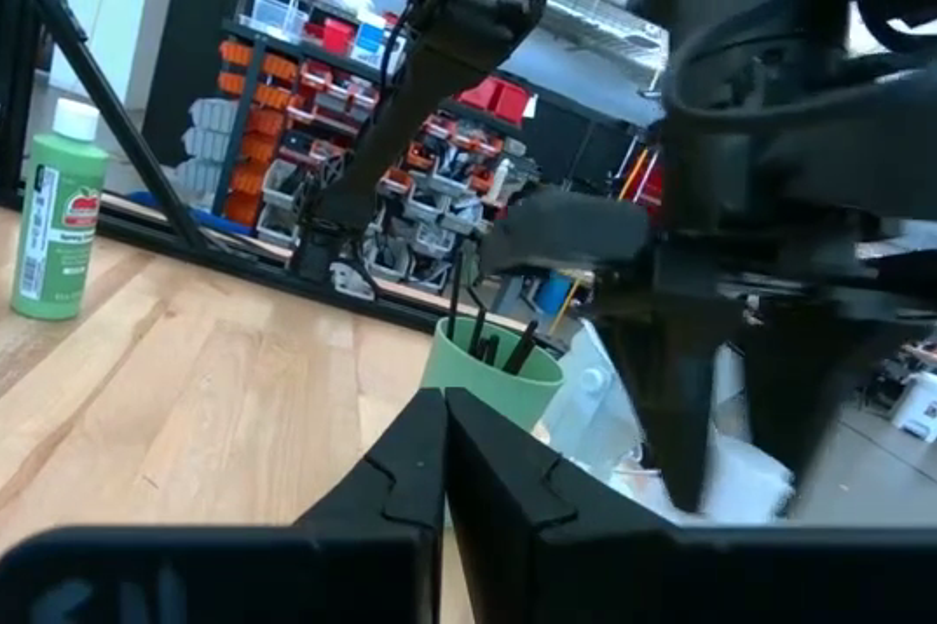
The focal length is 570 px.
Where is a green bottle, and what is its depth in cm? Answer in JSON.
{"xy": [65, 161], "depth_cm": 38.4}
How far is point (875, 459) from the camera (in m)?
3.983
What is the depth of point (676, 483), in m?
0.203
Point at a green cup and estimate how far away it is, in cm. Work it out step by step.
Location: (519, 394)
Edges: (434, 344), (553, 395)
Size in the image = √((553 − 434)² + (395 − 344)²) = 129 px
Real size ≈ 7.5 cm
Distance = focal length × real size / size in the image = 570 × 7.5 / 129 = 33.1 cm
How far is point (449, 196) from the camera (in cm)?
219.6
